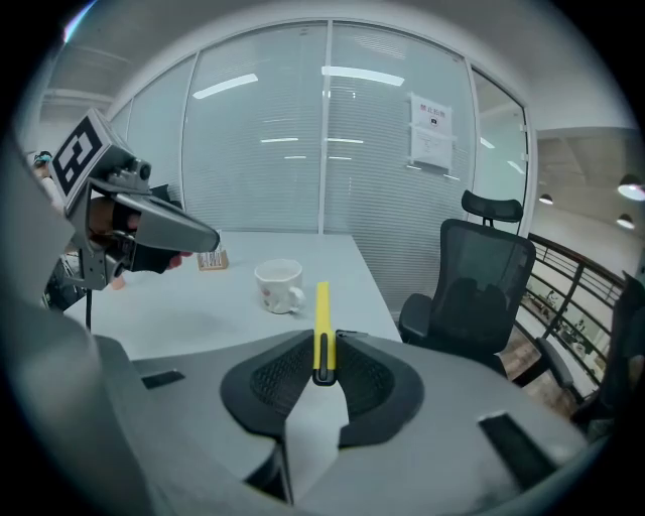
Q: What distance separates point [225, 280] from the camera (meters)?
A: about 0.416 m
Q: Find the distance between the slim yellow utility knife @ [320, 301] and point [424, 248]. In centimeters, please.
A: about 115.9 cm
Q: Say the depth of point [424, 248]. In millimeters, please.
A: about 1009 mm
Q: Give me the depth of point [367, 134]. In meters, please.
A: about 0.760 m
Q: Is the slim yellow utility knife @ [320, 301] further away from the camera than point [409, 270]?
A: nope
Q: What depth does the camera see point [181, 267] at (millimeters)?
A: about 468 mm
